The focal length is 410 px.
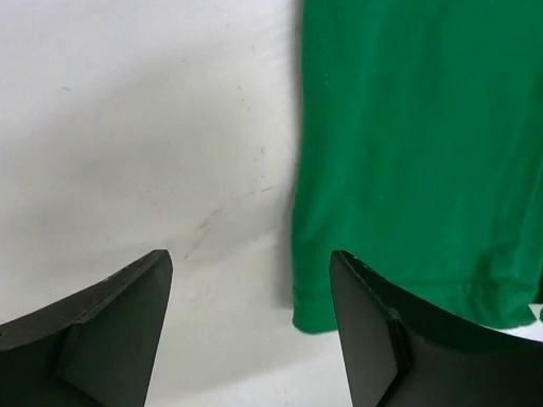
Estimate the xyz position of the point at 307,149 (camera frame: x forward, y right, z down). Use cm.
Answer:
(16.2, 1.4, -2.1)

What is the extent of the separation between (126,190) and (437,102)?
12.5 centimetres

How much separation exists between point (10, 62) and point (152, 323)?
0.334 ft

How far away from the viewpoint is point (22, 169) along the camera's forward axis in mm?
155

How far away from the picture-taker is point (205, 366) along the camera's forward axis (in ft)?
0.666

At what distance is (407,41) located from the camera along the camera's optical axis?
0.490 feet

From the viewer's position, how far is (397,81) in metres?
0.154

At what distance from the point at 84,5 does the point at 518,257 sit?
20.3 centimetres

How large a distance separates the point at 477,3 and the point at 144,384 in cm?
16.6

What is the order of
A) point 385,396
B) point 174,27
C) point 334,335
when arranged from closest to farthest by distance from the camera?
point 385,396, point 174,27, point 334,335

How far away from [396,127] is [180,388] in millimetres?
163

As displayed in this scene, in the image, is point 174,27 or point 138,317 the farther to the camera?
point 174,27

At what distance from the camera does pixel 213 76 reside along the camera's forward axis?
0.487 ft

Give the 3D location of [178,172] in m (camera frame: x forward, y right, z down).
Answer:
(0.161, -0.036, -0.012)

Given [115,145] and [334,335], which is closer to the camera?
[115,145]

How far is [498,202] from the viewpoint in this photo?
0.586ft

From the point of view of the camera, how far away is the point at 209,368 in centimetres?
20.3

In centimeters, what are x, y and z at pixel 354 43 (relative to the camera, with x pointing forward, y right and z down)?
(14.7, 2.9, -5.6)

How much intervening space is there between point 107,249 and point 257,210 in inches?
2.57

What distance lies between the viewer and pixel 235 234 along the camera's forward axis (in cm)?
17.5

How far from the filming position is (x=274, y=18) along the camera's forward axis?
0.143m

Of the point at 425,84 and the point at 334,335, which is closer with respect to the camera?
the point at 425,84

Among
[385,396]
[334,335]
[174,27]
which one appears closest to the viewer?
[385,396]
